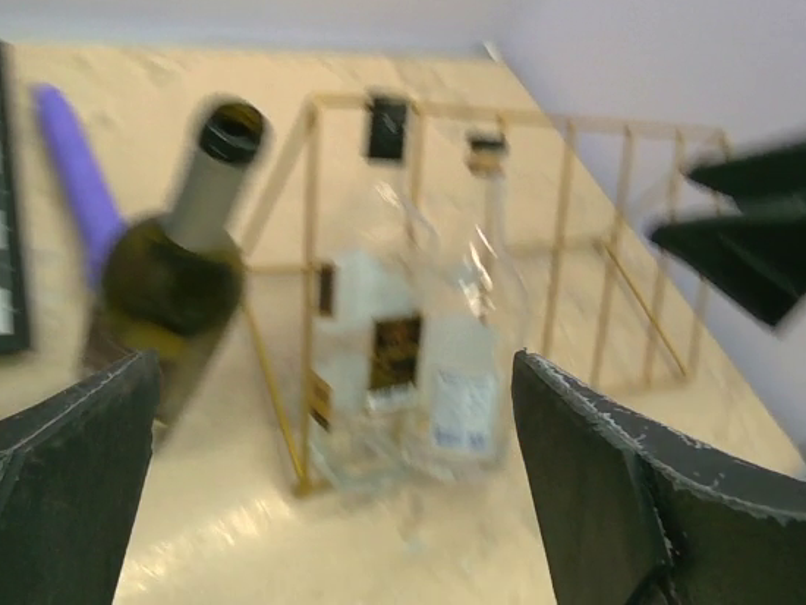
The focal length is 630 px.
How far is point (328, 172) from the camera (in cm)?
68.6
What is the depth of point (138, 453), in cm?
13.0
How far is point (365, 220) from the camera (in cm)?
41.2
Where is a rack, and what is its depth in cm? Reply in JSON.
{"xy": [585, 249], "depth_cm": 81.3}
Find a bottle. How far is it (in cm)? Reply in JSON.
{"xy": [456, 437], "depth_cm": 45.6}
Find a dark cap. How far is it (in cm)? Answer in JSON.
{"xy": [232, 132], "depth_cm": 23.7}
